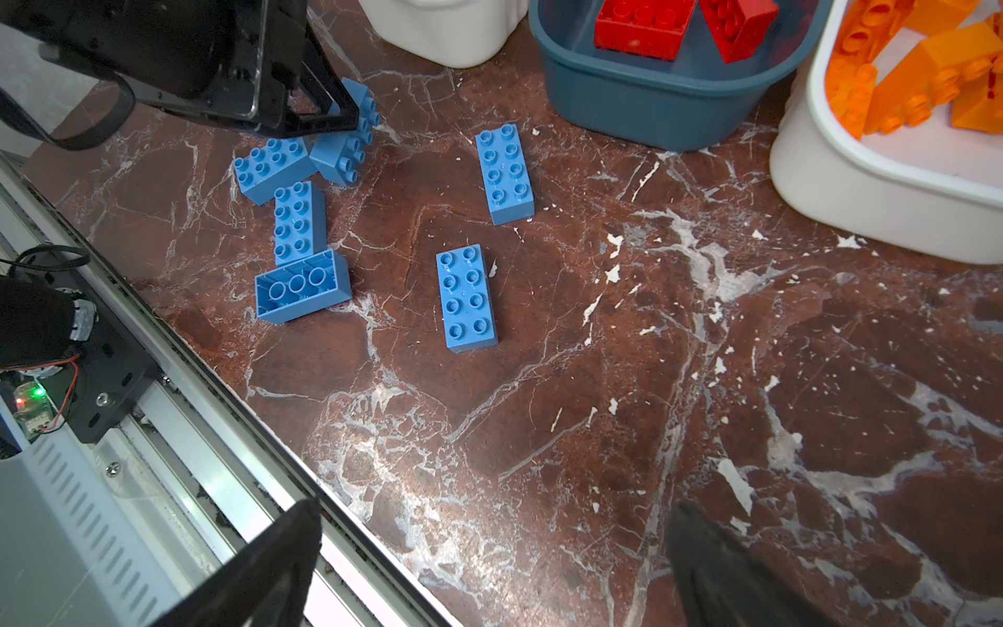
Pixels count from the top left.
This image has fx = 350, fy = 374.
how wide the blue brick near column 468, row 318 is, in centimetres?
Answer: 3.2 centimetres
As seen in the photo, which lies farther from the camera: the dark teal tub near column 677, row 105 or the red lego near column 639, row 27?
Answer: the red lego
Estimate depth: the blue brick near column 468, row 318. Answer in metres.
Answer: 0.230 metres
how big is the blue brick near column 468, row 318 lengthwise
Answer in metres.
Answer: 0.065 metres
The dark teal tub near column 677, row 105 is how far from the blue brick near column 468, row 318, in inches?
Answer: 6.9 inches
